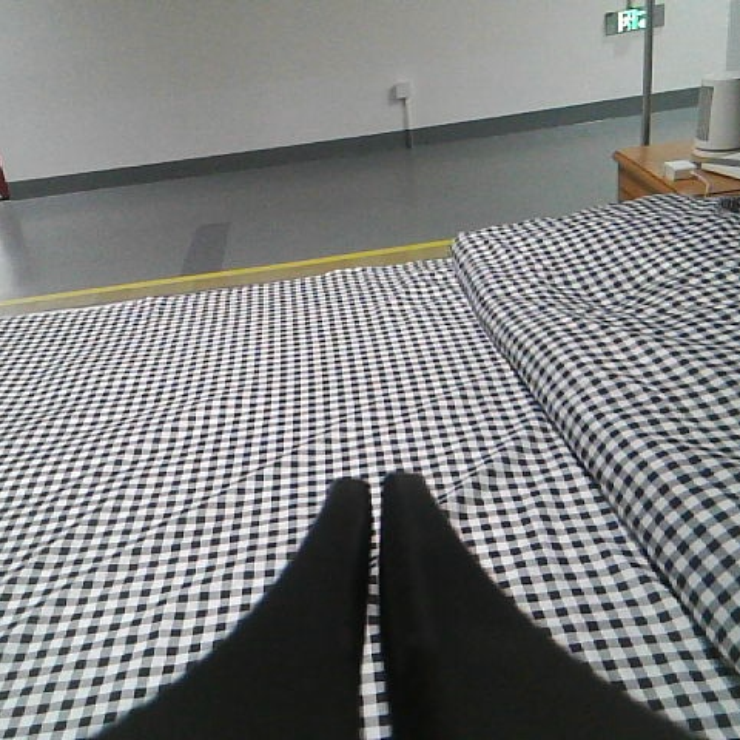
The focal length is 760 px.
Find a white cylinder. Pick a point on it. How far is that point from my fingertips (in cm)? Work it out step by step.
Where the fingertips would meet: at (375, 527), depth ≈ 12.0 cm
White cylinder: at (723, 96), depth ≈ 184.2 cm
Forward = object depth - fingertip depth = 184.2 - 12.0 = 172.2 cm
Right of the fingertips ≈ 83.9 cm
Down from the fingertips ≈ -61.0 cm
Total distance = sqrt(forward^2 + right^2 + down^2) = sqrt(172.2^2 + 83.9^2 + (-61.0)^2) = 201.0 cm
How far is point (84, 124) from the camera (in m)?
4.604
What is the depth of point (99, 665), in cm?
68.2
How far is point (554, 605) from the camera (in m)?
0.682
